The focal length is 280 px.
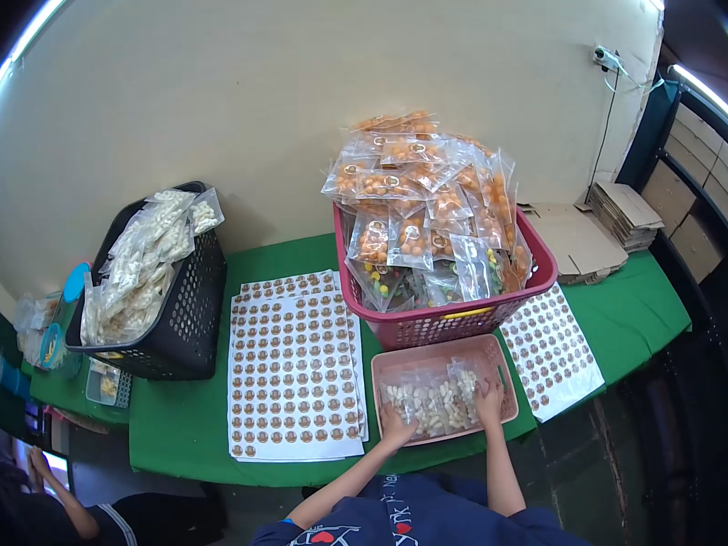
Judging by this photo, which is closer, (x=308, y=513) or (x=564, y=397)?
(x=308, y=513)

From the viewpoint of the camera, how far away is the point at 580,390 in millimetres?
581

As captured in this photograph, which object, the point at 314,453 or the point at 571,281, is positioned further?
the point at 571,281

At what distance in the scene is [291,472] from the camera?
20.54 inches

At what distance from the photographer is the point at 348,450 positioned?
553 mm

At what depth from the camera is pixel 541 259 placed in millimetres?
504

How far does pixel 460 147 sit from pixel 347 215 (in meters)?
0.324

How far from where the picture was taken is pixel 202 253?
2.204ft

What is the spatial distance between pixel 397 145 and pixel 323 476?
31.19 inches

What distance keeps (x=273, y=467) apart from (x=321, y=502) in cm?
27.9

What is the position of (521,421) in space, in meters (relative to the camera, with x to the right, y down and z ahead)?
(0.392, 0.374, 0.544)

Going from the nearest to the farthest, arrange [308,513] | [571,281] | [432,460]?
[308,513]
[432,460]
[571,281]

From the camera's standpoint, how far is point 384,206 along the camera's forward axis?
2.079 feet

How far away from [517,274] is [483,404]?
289 mm

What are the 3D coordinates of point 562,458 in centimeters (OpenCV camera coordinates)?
(109.7, 104.2, 100.0)

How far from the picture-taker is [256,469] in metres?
0.522

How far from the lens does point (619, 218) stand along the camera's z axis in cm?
80.7

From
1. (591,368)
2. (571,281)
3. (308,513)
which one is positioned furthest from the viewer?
(571,281)

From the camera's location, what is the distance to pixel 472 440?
54.0 cm

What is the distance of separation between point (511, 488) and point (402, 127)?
825 mm

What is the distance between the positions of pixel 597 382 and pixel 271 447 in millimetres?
953

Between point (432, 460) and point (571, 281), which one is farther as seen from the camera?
point (571, 281)

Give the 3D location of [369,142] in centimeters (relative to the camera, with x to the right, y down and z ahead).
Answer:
(1.1, -32.7, 64.6)
